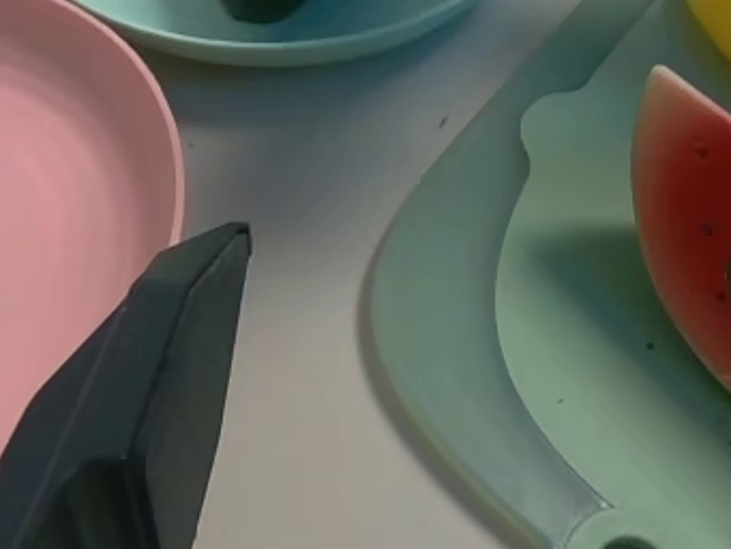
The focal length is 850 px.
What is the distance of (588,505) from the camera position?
19.4 centimetres

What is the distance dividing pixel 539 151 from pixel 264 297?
93 millimetres

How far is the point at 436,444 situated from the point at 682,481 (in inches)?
2.30

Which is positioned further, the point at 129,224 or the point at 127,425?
the point at 129,224

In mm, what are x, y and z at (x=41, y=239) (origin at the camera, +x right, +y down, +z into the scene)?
(-90, -10, 243)

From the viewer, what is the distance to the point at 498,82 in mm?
274

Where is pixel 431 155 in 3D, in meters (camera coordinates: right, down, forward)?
(0.021, -0.037, 0.258)

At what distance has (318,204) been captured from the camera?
0.821 feet

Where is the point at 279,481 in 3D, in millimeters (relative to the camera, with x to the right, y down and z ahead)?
(-20, 50, 210)

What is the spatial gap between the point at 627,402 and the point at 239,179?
128mm

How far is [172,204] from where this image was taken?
22.0 centimetres

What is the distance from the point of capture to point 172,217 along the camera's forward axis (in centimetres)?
21.9

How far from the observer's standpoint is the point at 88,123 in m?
0.261

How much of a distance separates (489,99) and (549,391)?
102mm

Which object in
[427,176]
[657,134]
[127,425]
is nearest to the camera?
[127,425]

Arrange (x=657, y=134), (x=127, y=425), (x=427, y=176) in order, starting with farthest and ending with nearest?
(x=427, y=176), (x=657, y=134), (x=127, y=425)

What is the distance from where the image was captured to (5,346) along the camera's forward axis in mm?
225

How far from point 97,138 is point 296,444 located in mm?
113

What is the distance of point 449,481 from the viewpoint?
0.674 ft

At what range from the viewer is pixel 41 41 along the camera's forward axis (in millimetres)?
267

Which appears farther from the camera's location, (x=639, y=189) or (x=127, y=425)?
(x=639, y=189)

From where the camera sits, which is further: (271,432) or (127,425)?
(271,432)

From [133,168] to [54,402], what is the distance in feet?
0.549
